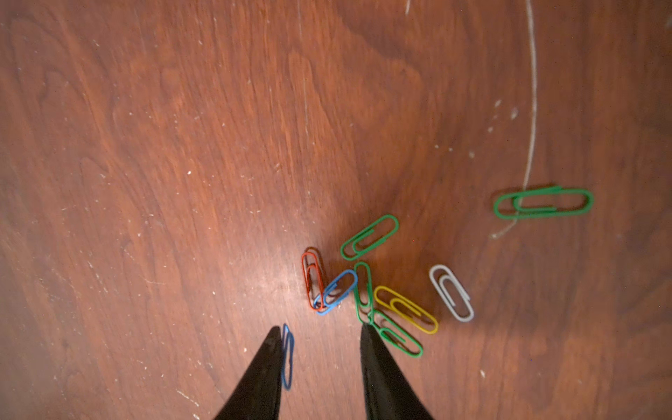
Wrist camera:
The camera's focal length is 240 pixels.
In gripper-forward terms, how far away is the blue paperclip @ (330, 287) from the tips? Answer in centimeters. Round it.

2cm more.

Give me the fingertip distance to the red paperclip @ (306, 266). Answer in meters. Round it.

0.03m from the fingertips.

